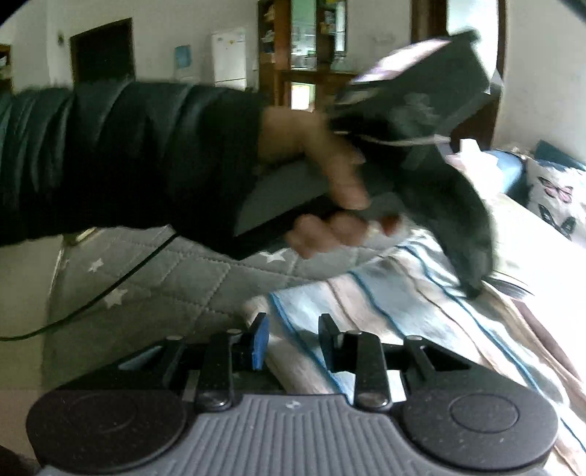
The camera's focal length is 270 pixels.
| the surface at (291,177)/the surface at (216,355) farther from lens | the surface at (291,177) |
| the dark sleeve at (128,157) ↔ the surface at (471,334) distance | 26 cm |
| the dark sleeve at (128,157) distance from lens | 13 cm |
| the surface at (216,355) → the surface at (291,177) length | 10 cm |
